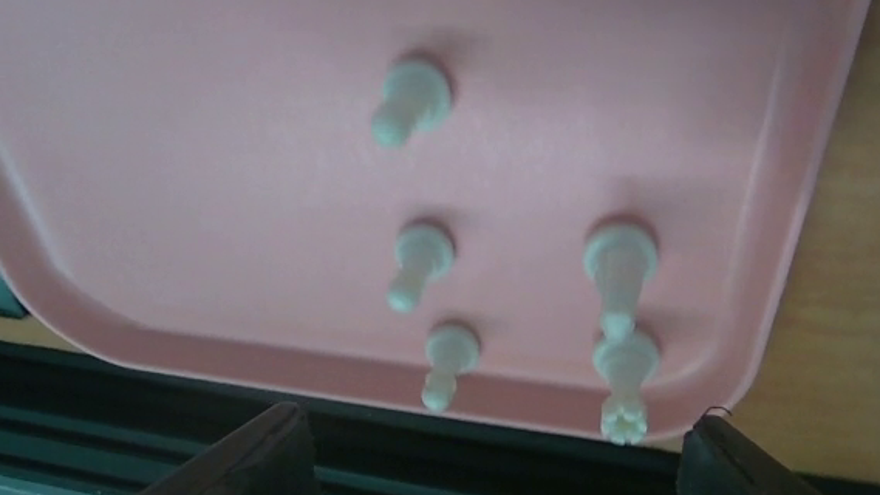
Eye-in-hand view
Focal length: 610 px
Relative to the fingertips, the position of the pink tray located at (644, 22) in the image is higher.
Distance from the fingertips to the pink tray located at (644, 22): 3in.
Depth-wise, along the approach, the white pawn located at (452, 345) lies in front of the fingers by 3in.
